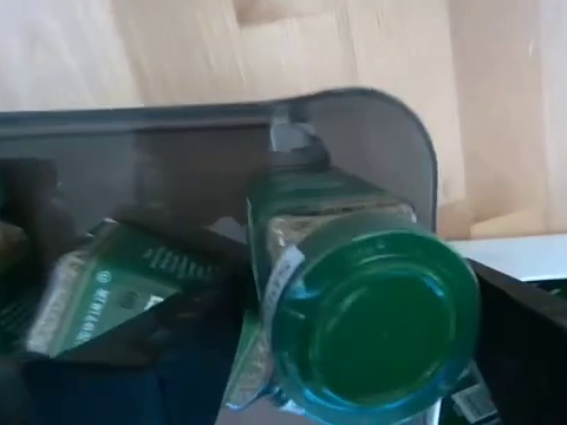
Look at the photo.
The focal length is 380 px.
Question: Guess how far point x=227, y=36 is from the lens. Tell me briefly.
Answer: The camera is 161mm from point x=227, y=36.

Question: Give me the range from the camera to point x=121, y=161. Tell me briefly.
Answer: 168mm from the camera.

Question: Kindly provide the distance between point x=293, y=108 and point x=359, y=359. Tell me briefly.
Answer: Just about 123mm.

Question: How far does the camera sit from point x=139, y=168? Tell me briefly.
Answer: 169mm or so.

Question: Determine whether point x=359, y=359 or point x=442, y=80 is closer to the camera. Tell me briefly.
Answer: The closer one is point x=359, y=359.

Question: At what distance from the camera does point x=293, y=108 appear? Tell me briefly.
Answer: 171mm.

